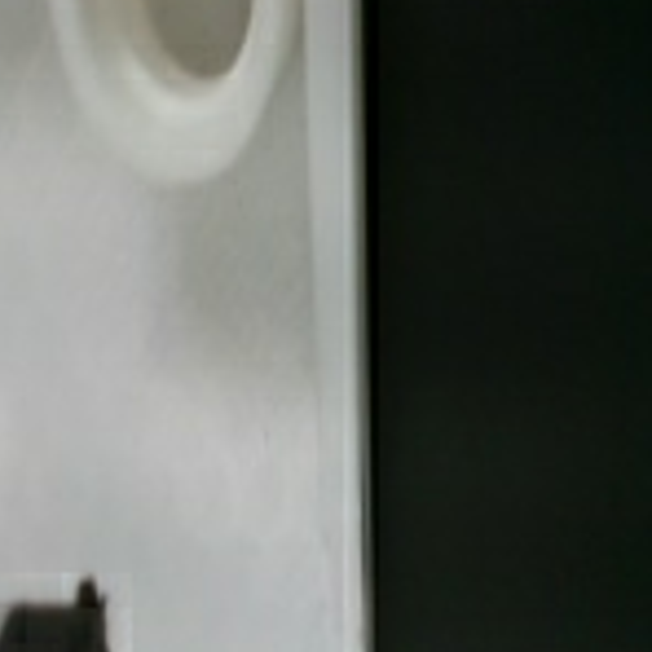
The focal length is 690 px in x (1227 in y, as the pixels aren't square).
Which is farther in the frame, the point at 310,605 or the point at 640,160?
the point at 310,605

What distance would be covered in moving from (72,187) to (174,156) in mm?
36

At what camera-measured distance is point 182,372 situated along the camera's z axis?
137 mm

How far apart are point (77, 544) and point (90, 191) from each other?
4.2 cm

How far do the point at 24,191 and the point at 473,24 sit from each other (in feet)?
0.278

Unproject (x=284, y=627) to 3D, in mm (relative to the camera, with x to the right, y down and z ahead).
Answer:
(-9, 35, 146)

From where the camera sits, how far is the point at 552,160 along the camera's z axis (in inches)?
4.93

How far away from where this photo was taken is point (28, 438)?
0.142 m

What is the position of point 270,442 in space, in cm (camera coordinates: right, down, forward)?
(-1.1, 1.3, 13.8)

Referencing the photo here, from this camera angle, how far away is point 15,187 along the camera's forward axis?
0.132 meters

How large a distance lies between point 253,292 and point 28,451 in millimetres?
50

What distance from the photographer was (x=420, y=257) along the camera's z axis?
131 mm

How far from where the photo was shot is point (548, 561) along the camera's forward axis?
14.1 cm

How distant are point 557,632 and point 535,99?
0.063 meters

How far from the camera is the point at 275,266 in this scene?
13.1 centimetres

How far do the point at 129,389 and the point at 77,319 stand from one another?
0.012m

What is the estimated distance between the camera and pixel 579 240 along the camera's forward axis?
12.8 centimetres

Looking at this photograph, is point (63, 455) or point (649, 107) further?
point (63, 455)

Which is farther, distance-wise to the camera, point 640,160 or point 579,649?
point 579,649

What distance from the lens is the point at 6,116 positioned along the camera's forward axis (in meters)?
0.129

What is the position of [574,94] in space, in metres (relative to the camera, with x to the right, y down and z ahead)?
(0.045, -0.023, 0.123)
